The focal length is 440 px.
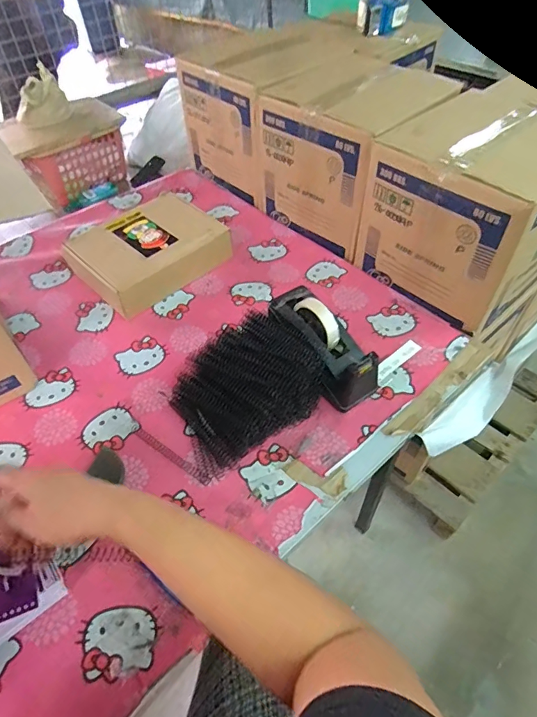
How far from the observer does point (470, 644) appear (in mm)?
1075

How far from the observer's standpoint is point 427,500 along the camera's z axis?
121.9cm

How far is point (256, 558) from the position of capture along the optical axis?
36.5 centimetres

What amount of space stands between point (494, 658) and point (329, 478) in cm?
84.3

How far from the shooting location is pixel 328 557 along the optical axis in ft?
4.041

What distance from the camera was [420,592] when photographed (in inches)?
45.07

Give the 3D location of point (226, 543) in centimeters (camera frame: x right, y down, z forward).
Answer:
(-3.5, 15.4, 36.7)

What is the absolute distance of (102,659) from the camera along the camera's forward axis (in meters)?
0.487

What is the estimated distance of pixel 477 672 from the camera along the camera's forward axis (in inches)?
41.07

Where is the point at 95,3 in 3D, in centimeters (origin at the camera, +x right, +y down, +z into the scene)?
(-64.7, -133.0, 164.5)

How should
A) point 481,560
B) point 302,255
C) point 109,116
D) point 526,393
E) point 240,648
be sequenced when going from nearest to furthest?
point 240,648 → point 302,255 → point 481,560 → point 526,393 → point 109,116

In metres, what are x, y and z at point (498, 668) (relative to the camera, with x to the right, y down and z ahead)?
(0.547, 0.737, 1.045)

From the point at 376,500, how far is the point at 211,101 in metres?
1.014

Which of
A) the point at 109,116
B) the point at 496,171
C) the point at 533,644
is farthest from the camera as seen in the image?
the point at 109,116

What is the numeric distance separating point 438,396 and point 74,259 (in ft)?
2.366

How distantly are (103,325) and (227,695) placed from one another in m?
0.607

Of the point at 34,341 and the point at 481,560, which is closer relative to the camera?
the point at 34,341

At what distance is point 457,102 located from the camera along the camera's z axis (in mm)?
807

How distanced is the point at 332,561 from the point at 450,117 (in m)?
1.090

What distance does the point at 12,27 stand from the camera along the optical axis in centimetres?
149.2

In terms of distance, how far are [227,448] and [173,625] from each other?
22.4 centimetres

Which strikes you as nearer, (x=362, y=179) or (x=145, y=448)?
(x=145, y=448)

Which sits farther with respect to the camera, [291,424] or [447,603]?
[447,603]
